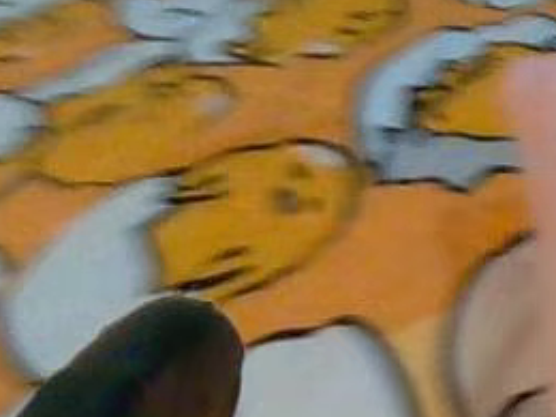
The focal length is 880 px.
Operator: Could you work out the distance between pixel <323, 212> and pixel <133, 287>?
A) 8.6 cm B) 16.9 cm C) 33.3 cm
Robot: A
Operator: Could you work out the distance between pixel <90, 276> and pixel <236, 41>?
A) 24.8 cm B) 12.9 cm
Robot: A
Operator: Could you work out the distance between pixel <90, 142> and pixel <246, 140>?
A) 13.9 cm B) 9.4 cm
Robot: B
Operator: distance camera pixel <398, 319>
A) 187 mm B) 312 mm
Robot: B
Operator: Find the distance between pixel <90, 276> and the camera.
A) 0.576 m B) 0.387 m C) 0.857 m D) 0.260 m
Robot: B
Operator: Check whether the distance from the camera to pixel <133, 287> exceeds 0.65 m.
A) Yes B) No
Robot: B
